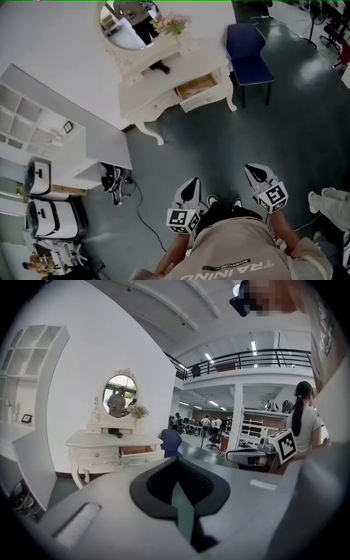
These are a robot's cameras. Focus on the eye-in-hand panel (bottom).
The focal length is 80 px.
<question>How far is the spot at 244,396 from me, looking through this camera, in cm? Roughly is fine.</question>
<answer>Somewhere near 310 centimetres.</answer>
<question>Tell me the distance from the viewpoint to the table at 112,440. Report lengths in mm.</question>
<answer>Looks like 667 millimetres.</answer>
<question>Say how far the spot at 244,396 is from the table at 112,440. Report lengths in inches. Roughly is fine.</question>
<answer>My estimate is 184 inches.</answer>
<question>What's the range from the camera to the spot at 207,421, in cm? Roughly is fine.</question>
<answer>Around 496 centimetres.</answer>
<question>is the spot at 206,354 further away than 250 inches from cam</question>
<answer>No</answer>
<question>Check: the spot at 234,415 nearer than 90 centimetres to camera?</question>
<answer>No</answer>
